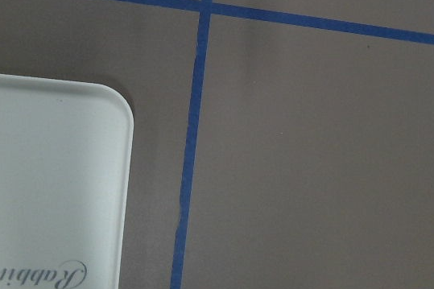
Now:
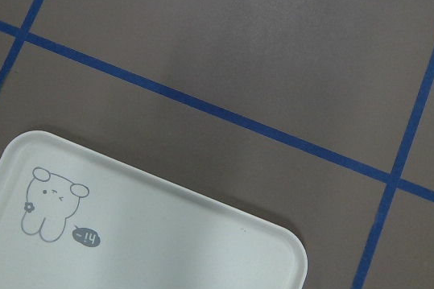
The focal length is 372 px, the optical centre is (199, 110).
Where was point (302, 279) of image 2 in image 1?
[135, 132]
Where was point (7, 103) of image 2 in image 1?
out of view
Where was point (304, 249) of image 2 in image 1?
[126, 100]
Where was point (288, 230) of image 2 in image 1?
[107, 86]
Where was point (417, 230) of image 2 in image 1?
[240, 51]
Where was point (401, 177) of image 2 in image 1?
[213, 1]
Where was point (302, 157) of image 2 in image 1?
[104, 6]
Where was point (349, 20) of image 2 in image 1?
out of view
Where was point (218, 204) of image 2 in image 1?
[23, 80]
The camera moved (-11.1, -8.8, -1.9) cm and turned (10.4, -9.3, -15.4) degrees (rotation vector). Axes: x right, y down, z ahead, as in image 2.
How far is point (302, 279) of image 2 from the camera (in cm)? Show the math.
Match in image 1: (135, 132)
Lens distortion: small
Without the rotation = (135, 132) rotated by (-10.4, 9.3, 15.4) degrees = (182, 190)
Disparity in x = 182 - 302 = -120 px
Pixels from centre = 182 - 199 = -17 px
Depth = (focal length * move right - pixels from centre * move ahead) / disparity = (372 * (-11.1) - (-17) * (-1.9)) / (-120) = (-4129.2 - 32.3) / (-120) = -4161.5 / (-120) = 34.7 cm
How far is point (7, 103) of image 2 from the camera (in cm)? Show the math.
Match in image 1: out of view, so can't triangulate
Depth by eye ≈ 37.7 cm
